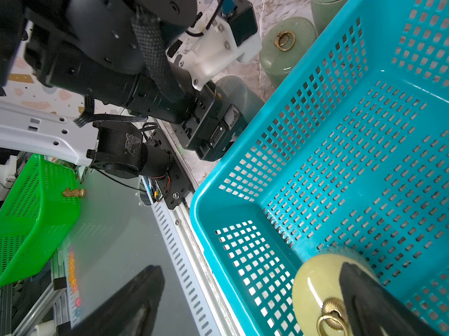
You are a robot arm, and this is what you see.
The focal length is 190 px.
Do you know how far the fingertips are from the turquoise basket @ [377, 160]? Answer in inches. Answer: 9.0 inches.
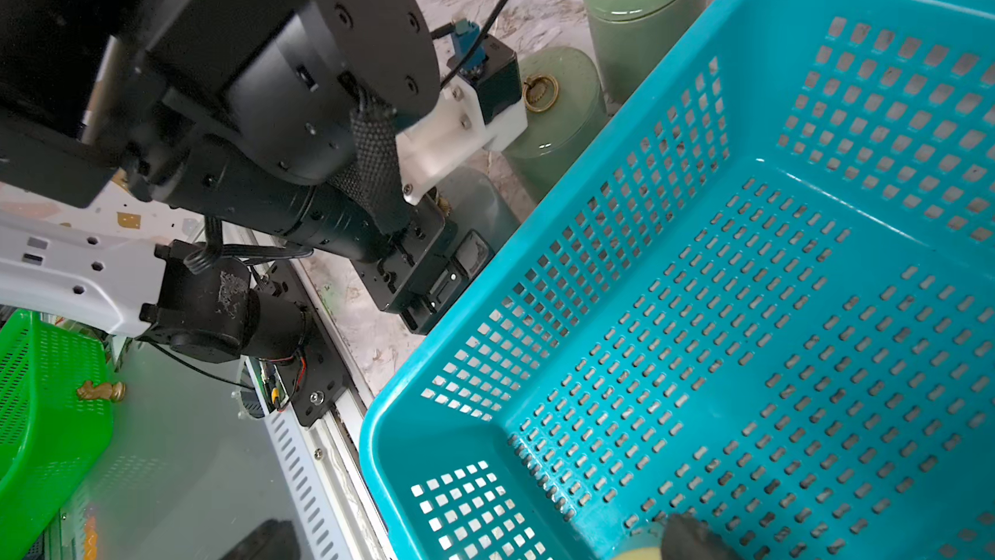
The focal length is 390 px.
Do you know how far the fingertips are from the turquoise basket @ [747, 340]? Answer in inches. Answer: 9.2 inches.
